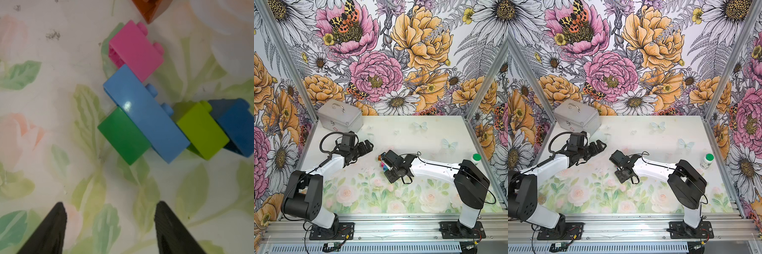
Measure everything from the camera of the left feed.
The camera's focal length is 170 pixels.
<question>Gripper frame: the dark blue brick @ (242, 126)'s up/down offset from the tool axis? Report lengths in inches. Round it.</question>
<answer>1 up</answer>
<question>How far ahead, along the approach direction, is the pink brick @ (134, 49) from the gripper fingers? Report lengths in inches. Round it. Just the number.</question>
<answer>2</answer>
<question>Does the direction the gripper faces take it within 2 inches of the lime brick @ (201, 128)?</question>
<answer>no</answer>
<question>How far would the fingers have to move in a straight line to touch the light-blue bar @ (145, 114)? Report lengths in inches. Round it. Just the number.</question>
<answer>2</answer>
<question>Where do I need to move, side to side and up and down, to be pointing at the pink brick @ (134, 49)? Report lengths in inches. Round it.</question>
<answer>1 right and 3 up</answer>
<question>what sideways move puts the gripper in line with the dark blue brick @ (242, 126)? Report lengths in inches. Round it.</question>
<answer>3 right</answer>
